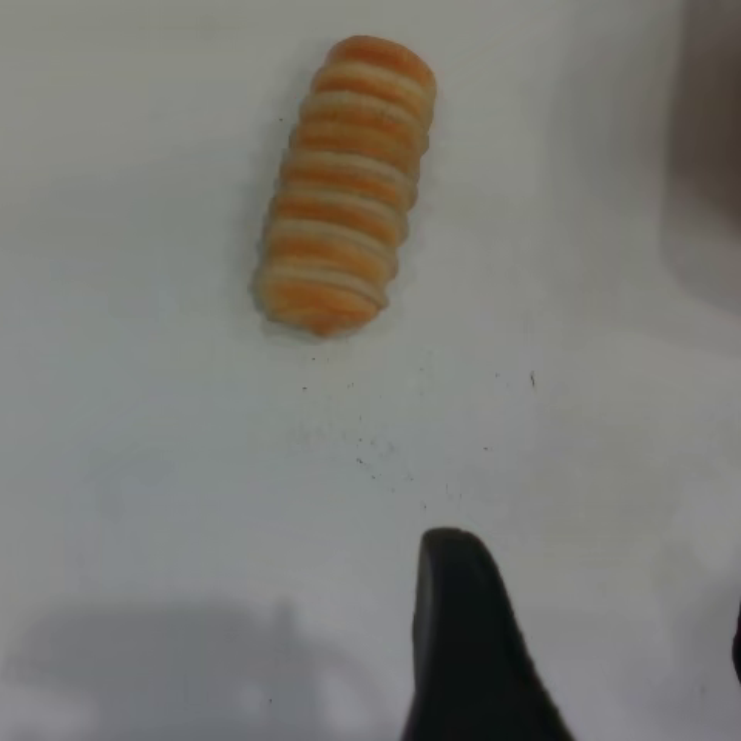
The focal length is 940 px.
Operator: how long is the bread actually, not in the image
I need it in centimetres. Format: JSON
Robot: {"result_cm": 14.5}
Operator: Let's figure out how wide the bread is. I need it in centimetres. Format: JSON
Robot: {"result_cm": 6.4}
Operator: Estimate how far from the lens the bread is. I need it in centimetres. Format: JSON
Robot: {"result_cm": 42.6}
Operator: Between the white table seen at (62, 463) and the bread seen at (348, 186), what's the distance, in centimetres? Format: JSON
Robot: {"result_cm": 17.9}
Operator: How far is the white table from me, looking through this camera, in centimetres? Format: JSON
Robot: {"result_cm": 42.5}
